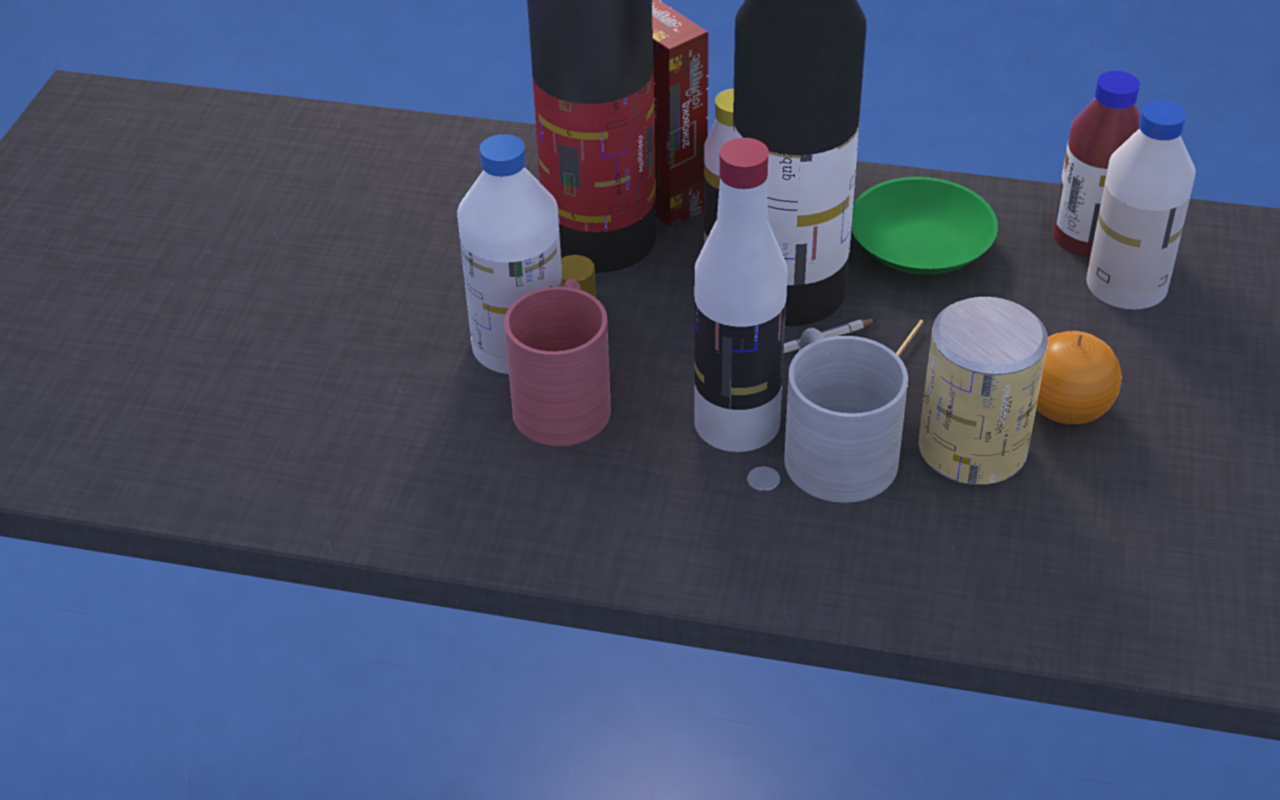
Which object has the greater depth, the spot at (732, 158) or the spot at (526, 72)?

the spot at (526, 72)

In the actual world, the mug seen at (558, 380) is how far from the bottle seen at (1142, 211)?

0.43 m

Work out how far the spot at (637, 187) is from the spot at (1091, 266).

0.34 m

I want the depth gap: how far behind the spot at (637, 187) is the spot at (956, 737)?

0.46 m

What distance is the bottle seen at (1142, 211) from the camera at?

1.30 m

